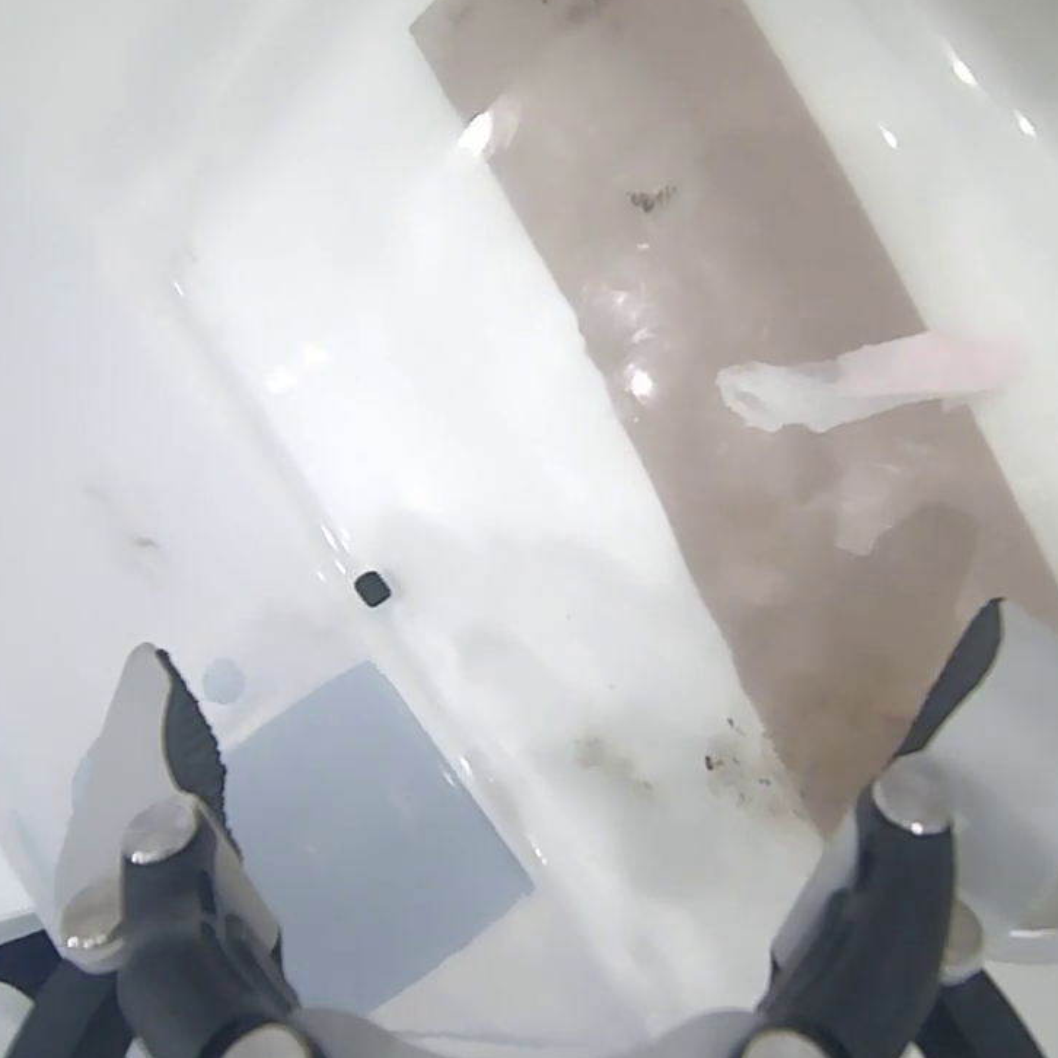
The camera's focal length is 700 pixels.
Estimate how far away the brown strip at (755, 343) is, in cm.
13.1
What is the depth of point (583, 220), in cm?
14.6
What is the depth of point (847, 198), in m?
0.127
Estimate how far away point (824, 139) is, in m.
0.126
